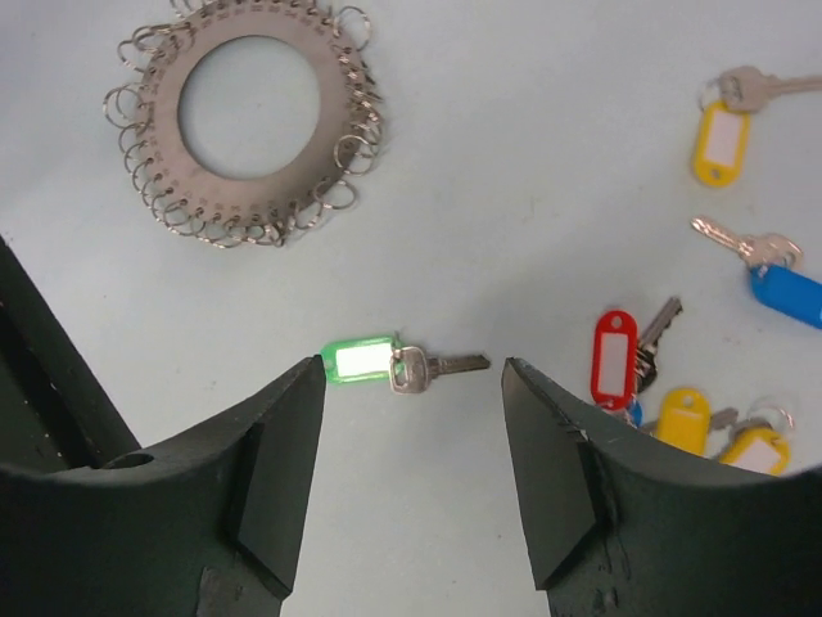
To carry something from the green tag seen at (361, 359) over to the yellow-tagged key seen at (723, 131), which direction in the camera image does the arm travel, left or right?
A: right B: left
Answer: A
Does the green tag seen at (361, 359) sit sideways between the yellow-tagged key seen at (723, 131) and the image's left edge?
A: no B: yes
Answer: B
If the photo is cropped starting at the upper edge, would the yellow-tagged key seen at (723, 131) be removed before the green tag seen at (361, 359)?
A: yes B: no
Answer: A
